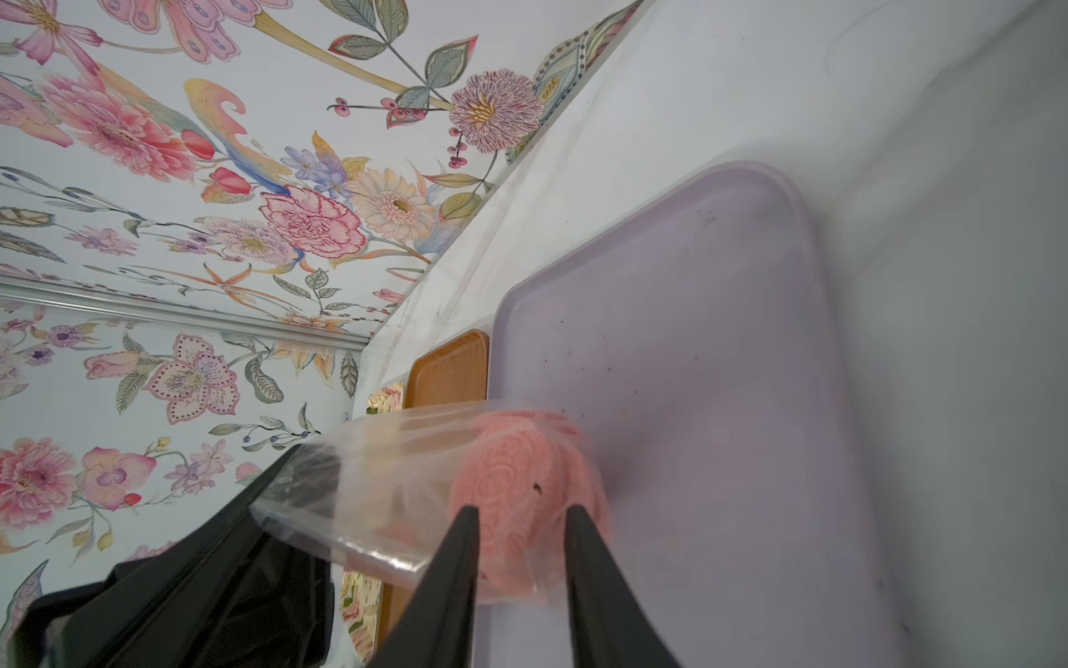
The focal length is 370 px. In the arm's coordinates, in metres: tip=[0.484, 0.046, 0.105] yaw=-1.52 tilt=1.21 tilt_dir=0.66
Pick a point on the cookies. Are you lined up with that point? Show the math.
Cookies: at (509, 492)
Where the gripper would land if lowered straight down: (533, 532)
Gap right in the image ~ -0.007 m
Gap up in the image ~ 0.009 m
Image right, in the arm's axes = (cos(yaw), sin(yaw)) = (cos(-1.52), sin(-1.52)) = (0.051, -0.999)
Image up, in the arm's axes = (-sin(yaw), cos(yaw)) = (0.999, 0.051)
Move = gap right * image right + gap up * image up = -0.007 * (0.051, -0.999) + 0.009 * (0.999, 0.051) = (0.009, 0.007) m
Goal = tip + move = (0.484, 0.046) + (0.009, 0.007) = (0.493, 0.053) m
Distance to move = sqrt(0.009**2 + 0.007**2) = 0.011 m
Lined up (within 0.02 m)? 0.011 < 0.02, so yes
